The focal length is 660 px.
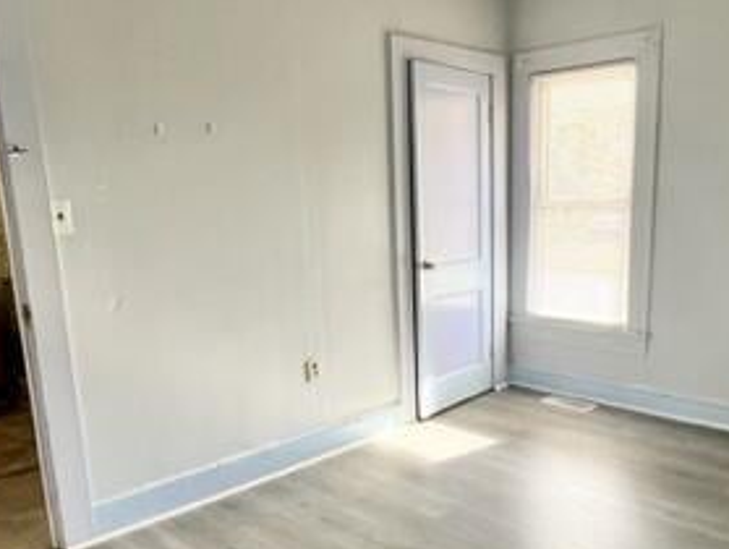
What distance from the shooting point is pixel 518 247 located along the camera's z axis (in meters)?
4.43

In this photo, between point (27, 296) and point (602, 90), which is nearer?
point (27, 296)

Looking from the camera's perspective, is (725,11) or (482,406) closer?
(725,11)

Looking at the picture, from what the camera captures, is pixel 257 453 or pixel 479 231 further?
pixel 479 231

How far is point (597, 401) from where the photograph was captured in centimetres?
404

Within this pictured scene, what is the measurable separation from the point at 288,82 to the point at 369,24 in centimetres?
62

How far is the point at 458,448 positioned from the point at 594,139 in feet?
6.71

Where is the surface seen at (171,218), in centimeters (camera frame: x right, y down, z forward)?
(-78, -22, 300)

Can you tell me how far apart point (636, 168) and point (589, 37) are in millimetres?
835

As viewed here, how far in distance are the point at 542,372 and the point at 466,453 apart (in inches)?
47.2

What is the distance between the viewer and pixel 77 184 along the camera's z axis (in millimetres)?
2764

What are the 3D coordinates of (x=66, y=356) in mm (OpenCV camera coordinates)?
(-1101, 332, 2736)

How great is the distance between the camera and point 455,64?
3.99 m

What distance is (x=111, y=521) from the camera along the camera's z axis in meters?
2.86

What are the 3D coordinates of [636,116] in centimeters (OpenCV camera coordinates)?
(158, -90, 368)

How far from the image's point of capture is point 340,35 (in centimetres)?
351

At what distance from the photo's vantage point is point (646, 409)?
377cm

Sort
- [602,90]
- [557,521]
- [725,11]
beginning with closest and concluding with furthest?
1. [557,521]
2. [725,11]
3. [602,90]

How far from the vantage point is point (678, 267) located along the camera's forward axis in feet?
11.7

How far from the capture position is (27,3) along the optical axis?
265 cm

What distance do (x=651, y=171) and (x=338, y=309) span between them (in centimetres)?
193

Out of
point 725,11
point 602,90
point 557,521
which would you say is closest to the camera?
point 557,521

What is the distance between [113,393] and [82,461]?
0.94ft
